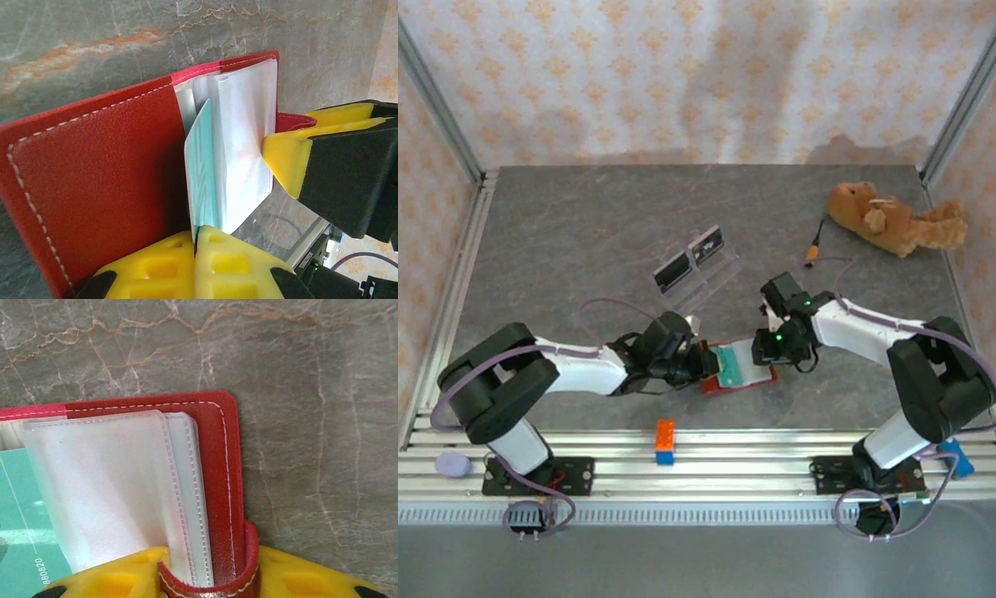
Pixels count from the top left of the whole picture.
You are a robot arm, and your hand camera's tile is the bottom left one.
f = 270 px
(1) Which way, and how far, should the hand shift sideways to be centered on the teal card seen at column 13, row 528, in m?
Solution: 0.075 metres left.
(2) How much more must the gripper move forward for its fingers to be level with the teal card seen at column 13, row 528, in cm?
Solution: About 0.9 centimetres.
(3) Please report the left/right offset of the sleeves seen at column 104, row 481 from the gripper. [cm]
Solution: 3.4 centimetres left.
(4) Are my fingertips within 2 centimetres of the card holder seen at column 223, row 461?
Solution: Nope.
